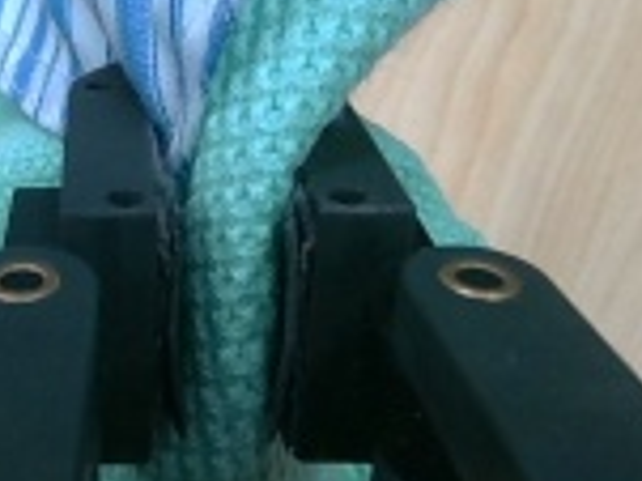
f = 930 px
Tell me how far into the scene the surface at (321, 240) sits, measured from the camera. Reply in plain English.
Measured from the camera, the surface at (321, 240) is 85 millimetres away.
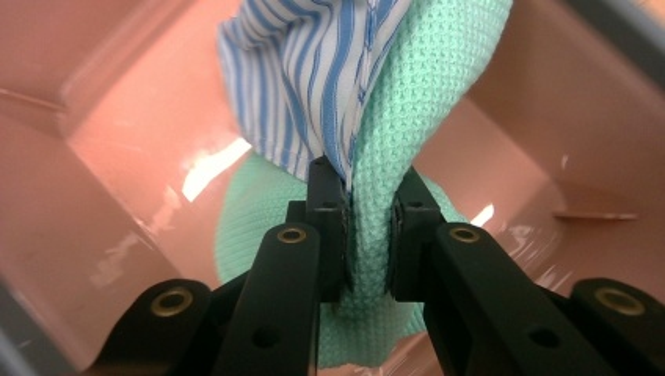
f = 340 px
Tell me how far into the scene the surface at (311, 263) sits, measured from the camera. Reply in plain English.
Measured from the camera, the surface at (311, 263) is 67 millimetres away.
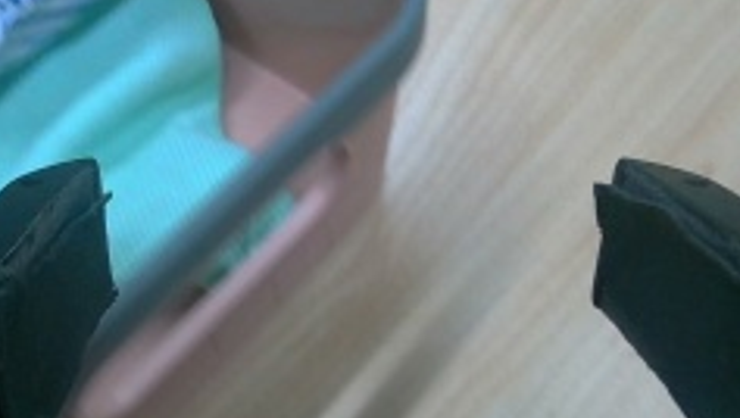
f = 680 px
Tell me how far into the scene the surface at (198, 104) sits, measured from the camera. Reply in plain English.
Measured from the camera, the surface at (198, 104) is 236 millimetres away.
